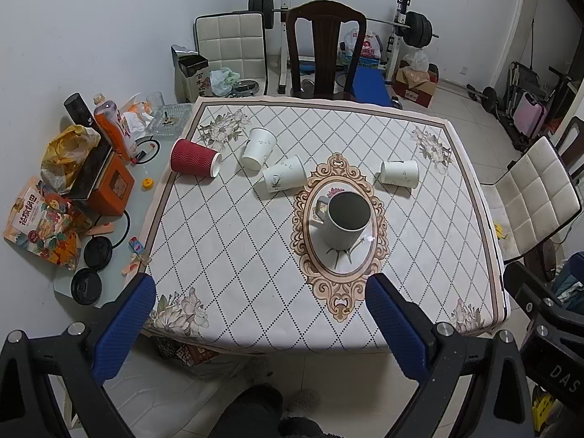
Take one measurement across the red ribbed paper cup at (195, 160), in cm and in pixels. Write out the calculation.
Actual span ~ 7.9 cm
Opposite edges: (190, 176), (201, 145)
Span in the image = sqrt((201 - 190)**2 + (176 - 145)**2) = 33 px
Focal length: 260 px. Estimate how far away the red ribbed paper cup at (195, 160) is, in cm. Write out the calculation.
Depth = focal length * actual span / span in the image = 260 * 7.9 / 33 = 62.2 cm
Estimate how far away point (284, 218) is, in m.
0.550
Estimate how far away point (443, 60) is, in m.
1.867
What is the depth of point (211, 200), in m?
0.587
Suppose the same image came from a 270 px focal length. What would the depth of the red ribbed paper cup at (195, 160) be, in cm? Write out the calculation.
Depth = focal length * actual span / span in the image = 270 * 7.9 / 33 = 64.6 cm
